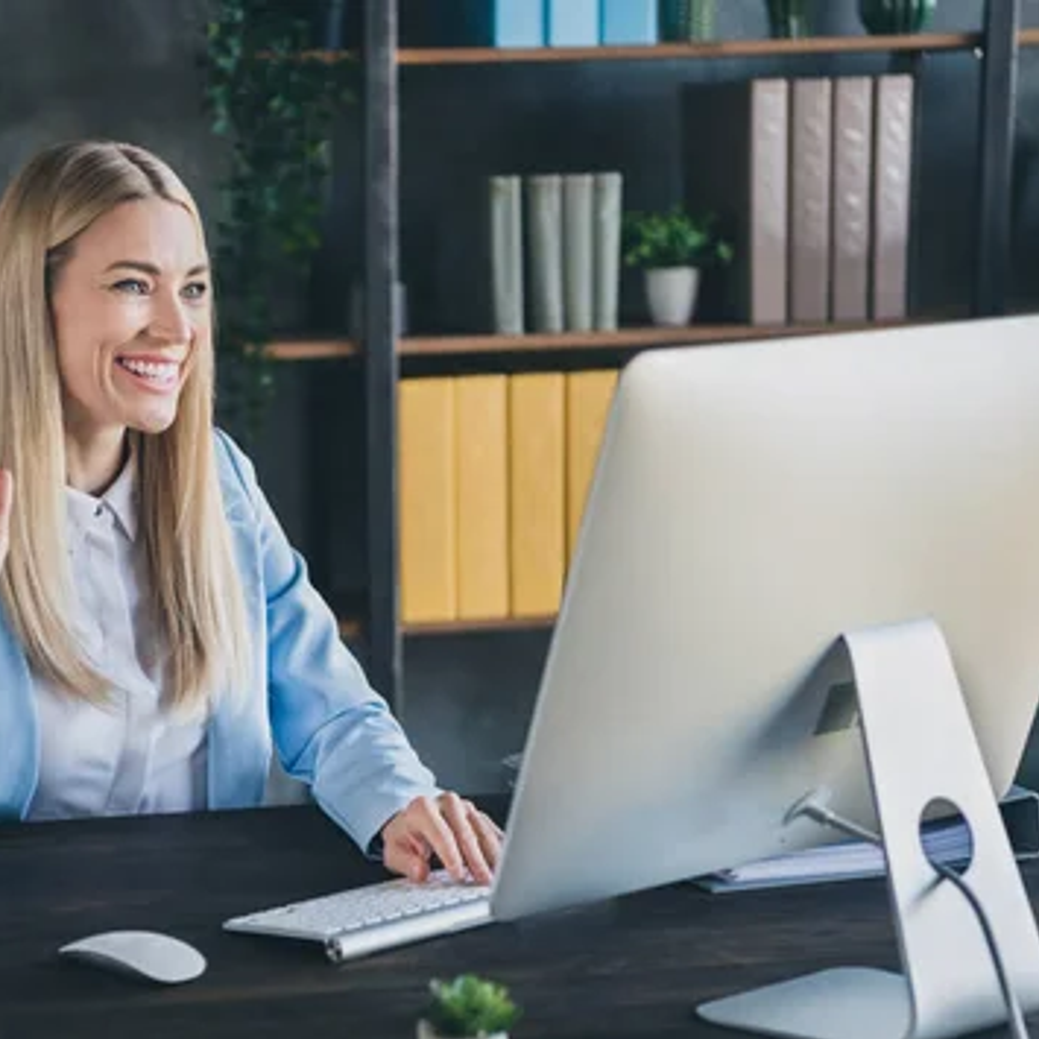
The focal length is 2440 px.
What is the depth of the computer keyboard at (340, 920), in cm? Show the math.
Edges: (223, 926), (492, 893)
Real size ≈ 20.0 cm
Apparent size = √((492 − 223)² + (926 − 893)²) = 271 px
Distance from the camera = focal length × real size / apparent size = 2440 × 20.0 / 271 = 180.1 cm
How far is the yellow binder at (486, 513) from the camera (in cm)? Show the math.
Edges: (481, 375), (483, 621)
Real size ≈ 36.2 cm
Apparent size = √((483 − 481)² + (621 − 375)²) = 246 px
Distance from the camera = focal length × real size / apparent size = 2440 × 36.2 / 246 = 359.1 cm
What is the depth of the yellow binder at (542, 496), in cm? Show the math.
Edges: (537, 372), (537, 617)
Real size ≈ 36.2 cm
Apparent size = 617 − 372 = 245 px
Distance from the camera = focal length × real size / apparent size = 2440 × 36.2 / 245 = 360.5 cm
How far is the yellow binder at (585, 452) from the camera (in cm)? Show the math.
Edges: (577, 372), (571, 557)
Real size ≈ 27.4 cm
Apparent size = √((577 − 571)² + (557 − 372)²) = 185 px
Distance from the camera = focal length × real size / apparent size = 2440 × 27.4 / 185 = 361.4 cm
